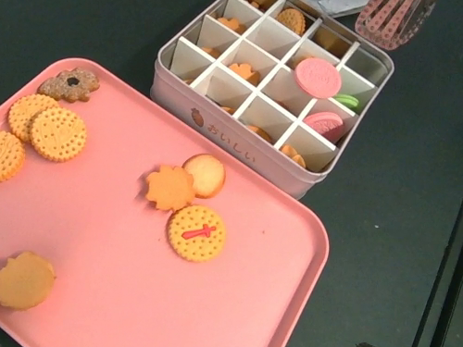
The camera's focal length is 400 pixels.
### Which would be more likely to stick out past the edges of a small coaster if placed on it, the pink cookie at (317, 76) or the compartmented box at (199, 90)?
The compartmented box

### Would a gripper starting at the left edge of the image have less or more risk of hitting the pink cookie than one at the right edge?
Less

### Which of the pink cookie or the compartmented box at (199, 90) would leave less free room in a box after being packed?
The compartmented box

### Which side of the pink tray at (140, 306) do I nudge, right or left, so it ends up closer to the middle of the image?
Left

